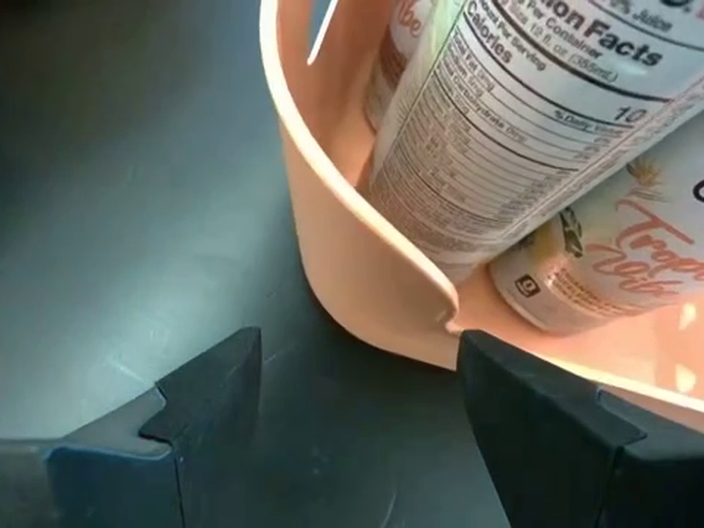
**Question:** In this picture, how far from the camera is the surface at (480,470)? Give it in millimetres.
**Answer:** 180

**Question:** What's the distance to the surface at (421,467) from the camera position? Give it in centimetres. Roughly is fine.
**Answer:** 18

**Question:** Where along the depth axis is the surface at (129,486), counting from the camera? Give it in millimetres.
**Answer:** 46

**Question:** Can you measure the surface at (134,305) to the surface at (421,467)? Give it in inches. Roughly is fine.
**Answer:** 5

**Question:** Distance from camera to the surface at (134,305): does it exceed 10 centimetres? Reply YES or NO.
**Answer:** YES

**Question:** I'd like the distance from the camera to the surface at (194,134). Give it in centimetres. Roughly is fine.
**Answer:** 20

